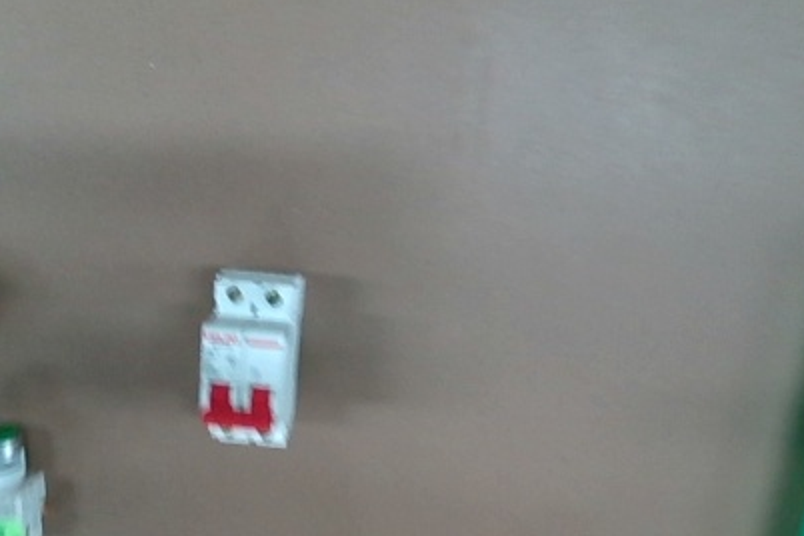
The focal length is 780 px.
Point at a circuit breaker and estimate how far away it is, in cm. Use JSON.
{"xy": [251, 339], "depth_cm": 33.7}
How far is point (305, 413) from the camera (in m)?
0.412
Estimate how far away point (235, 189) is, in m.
0.381
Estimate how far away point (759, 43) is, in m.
0.361
